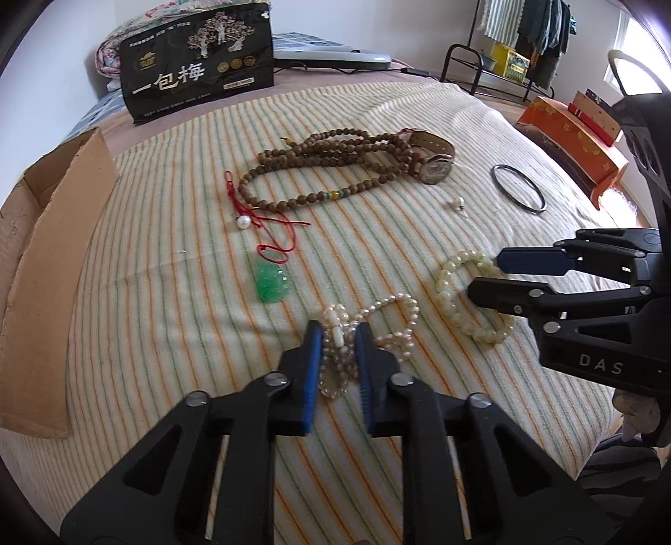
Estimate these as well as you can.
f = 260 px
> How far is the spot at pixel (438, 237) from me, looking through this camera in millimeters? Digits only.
162
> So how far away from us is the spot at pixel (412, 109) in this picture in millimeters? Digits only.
279
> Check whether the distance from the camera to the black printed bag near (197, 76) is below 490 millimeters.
Yes.
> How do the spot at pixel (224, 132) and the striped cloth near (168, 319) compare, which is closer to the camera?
striped cloth near (168, 319)
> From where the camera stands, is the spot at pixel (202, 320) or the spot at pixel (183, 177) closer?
spot at pixel (202, 320)
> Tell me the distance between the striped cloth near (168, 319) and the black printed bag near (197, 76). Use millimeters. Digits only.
346
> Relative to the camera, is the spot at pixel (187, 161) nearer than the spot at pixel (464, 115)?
Yes.
